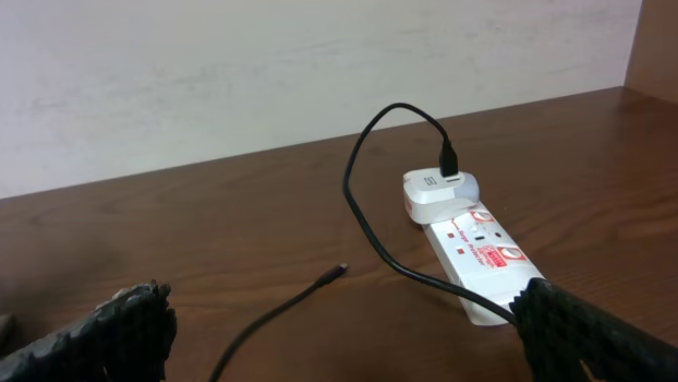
Which one is farther, camera-wise: pixel (425,192) or pixel (495,49)? pixel (495,49)
How far does pixel (653,235) lie from the point of view of this shot in inches? Digits only. 12.6
Find the depth of pixel (185,57). (Unit: inches) Digits only. 20.7
What's the distance to pixel (275,106) from the camera position in inches? Digits only. 22.7
Please tell me the depth of pixel (116,331) as seen from the camera. (Unit: inches) Digits only. 2.9
How much distance separates the camera from pixel (307,214) in inches? Digits only. 17.1
Distance of pixel (653,235) relative to pixel (185,57) in inches? Digits only. 23.8
